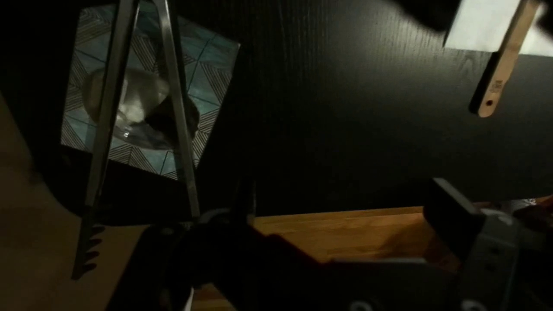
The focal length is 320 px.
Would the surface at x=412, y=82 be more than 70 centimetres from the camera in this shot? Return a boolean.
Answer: false
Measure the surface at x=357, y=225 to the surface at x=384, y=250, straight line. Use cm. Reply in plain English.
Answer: roughly 25.1 centimetres
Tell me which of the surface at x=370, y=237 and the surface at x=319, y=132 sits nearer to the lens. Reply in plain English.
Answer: The surface at x=319, y=132 sits closer.
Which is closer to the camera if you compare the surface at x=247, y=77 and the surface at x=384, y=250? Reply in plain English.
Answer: Looks like the surface at x=247, y=77.
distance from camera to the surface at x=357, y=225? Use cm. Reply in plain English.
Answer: 157.2 centimetres.
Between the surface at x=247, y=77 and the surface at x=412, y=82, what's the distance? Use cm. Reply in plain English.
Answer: Estimated: 20.7 centimetres.
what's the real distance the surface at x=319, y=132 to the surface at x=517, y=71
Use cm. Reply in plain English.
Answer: That's roughly 26.0 centimetres.
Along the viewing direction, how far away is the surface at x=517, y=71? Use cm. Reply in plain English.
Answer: Looks like 40.2 centimetres.
